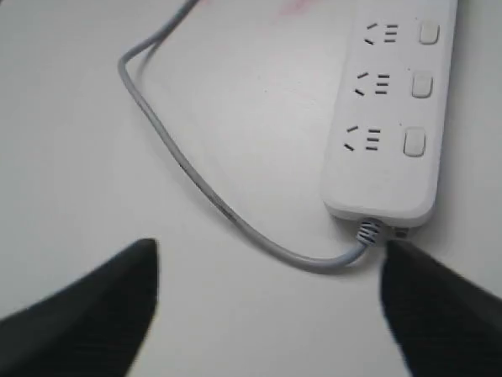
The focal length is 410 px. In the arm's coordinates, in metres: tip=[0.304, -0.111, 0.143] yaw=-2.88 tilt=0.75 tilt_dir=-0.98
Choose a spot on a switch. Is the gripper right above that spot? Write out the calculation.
Switch: pixel (415, 135)
Spot straight below the gripper: (341, 306)
Error right in the picture ≈ 0.056 m
Error up in the picture ≈ 0.100 m
Picture right, in the arm's axes = (cos(yaw), sin(yaw)) = (cos(-2.88), sin(-2.88)) = (-0.966, -0.259)
Picture up, in the arm's axes = (-sin(yaw), cos(yaw)) = (0.259, -0.966)
Move = error right × picture right + error up × picture up = 0.056 × (-0.966, -0.259) + 0.100 × (0.259, -0.966) = (-0.028, -0.111) m
New position = tip + move = (0.304, -0.111) + (-0.028, -0.111) = (0.276, -0.222) m
Length of the move = √((-0.028)² + (-0.111)²) = 0.114 m
Lined up (within 0.02 m)? 0.114 ≥ 0.02, so no
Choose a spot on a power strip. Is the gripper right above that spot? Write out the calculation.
Power strip: pixel (383, 149)
Spot straight below the gripper: (341, 306)
Error right in the picture ≈ 0.036 m
Error up in the picture ≈ 0.094 m
Picture right, in the arm's axes = (cos(yaw), sin(yaw)) = (cos(-2.88), sin(-2.88)) = (-0.966, -0.259)
Picture up, in the arm's axes = (-sin(yaw), cos(yaw)) = (0.259, -0.966)
Move = error right × picture right + error up × picture up = 0.036 × (-0.966, -0.259) + 0.094 × (0.259, -0.966) = (-0.010, -0.100) m
New position = tip + move = (0.304, -0.111) + (-0.010, -0.100) = (0.294, -0.211) m
Length of the move = √((-0.010)² + (-0.100)²) = 0.100 m
Lined up (within 0.02 m)? 0.100 ≥ 0.02, so no
